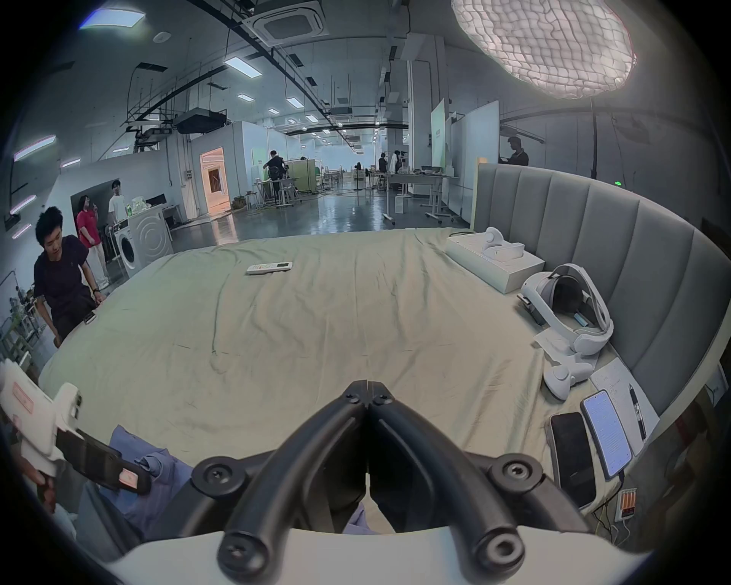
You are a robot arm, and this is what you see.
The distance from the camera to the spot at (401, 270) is 2.1 ft.
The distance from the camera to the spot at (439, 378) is 1.0 ft.
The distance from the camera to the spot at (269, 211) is 15.7 ft.
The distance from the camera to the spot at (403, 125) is 17.8 ft.
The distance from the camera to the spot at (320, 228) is 10.3 ft.
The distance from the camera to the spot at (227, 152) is 16.6 ft.
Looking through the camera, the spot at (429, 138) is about 15.3 ft away.
